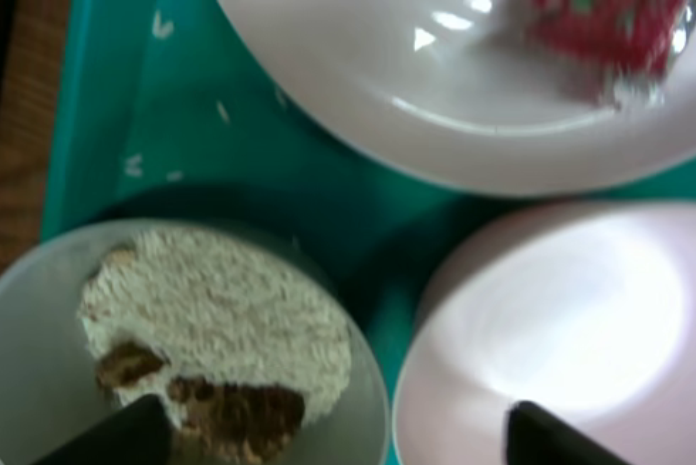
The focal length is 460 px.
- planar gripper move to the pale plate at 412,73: Right by 2.2 centimetres and up by 6.1 centimetres
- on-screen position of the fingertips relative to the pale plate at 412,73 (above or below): Below
